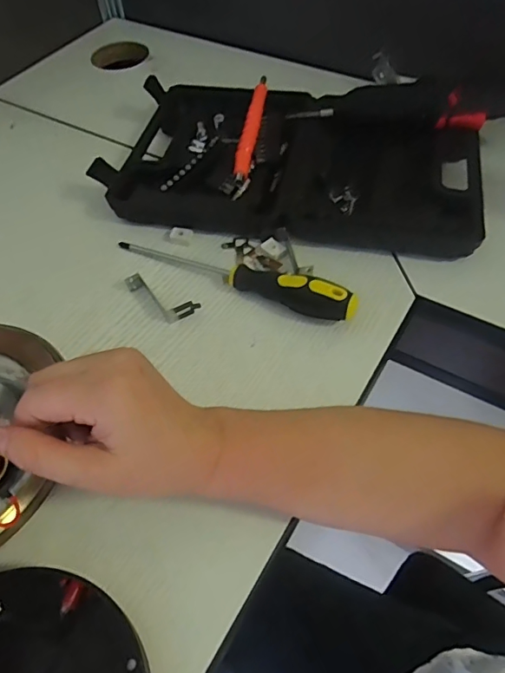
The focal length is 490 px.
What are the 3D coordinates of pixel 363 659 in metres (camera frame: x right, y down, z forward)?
(0.109, 0.317, 0.485)

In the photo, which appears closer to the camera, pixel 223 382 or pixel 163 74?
pixel 223 382

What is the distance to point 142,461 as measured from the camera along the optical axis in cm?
23.8

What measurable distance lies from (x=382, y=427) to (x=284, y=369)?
10.2 cm

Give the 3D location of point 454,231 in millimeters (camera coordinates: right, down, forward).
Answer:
(171, -90, 420)

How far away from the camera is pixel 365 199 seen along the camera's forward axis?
0.459m

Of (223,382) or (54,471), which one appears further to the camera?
(223,382)

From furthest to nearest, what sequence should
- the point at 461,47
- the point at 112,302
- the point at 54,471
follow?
the point at 461,47
the point at 112,302
the point at 54,471

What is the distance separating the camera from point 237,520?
314 mm

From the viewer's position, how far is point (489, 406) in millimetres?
521

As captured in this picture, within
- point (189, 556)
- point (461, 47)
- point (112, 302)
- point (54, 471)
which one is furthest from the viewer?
point (461, 47)

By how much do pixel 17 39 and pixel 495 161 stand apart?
666 mm

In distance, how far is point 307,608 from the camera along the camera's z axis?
20.08 inches

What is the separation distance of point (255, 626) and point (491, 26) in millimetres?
707

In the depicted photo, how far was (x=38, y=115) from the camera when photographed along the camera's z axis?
0.598 m

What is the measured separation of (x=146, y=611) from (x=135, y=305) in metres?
0.231

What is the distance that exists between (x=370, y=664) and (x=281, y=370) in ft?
1.065

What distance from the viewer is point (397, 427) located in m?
0.305

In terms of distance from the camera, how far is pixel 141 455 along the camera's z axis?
9.33 inches

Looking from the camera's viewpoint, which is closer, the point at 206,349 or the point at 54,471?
the point at 54,471

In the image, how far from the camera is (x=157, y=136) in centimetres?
54.6

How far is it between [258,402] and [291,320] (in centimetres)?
7.7

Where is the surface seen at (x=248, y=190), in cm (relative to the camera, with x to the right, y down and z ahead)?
(-0.4, -14.2, 47.9)
